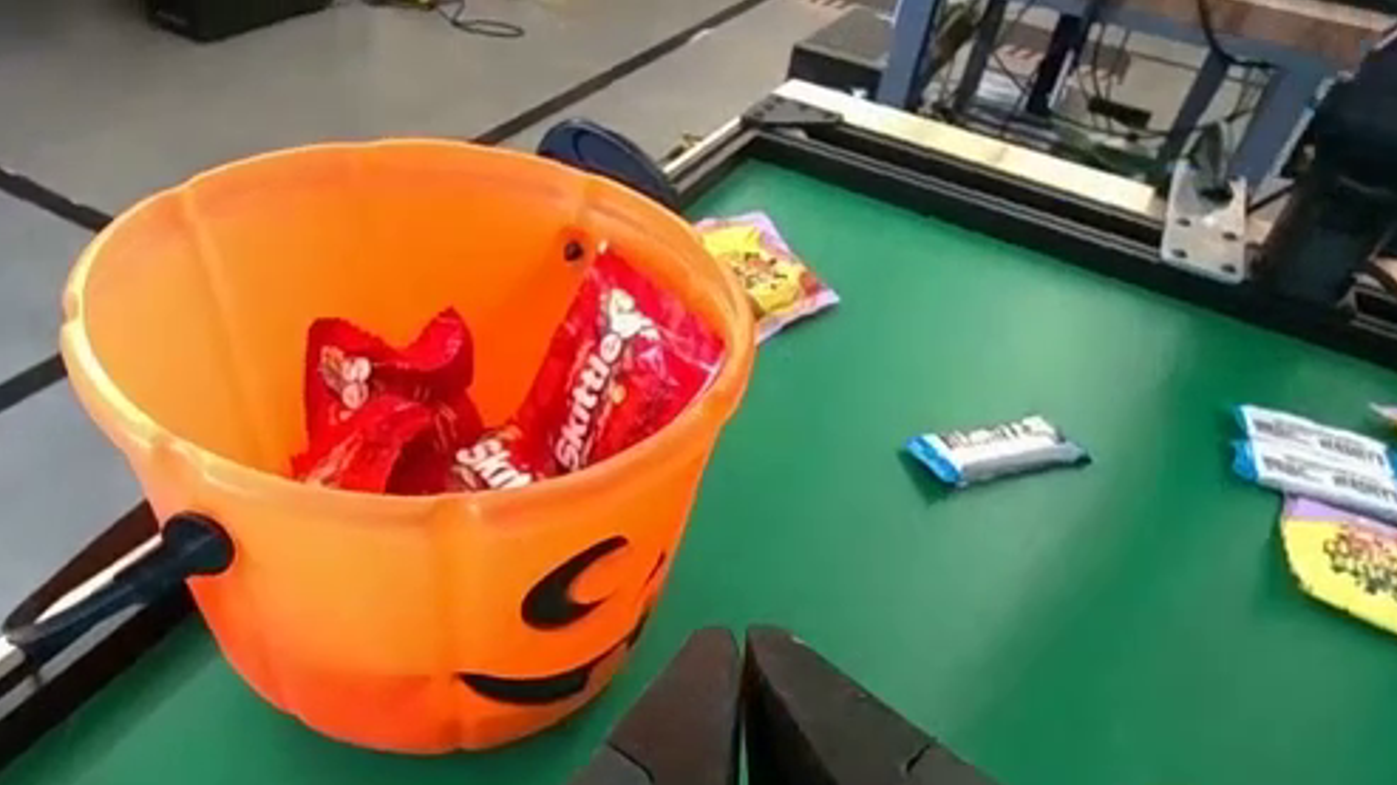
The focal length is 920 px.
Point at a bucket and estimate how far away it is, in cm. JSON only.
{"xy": [426, 619], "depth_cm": 21.5}
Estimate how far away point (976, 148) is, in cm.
70.4
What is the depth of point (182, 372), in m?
0.28
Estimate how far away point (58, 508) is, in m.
1.47
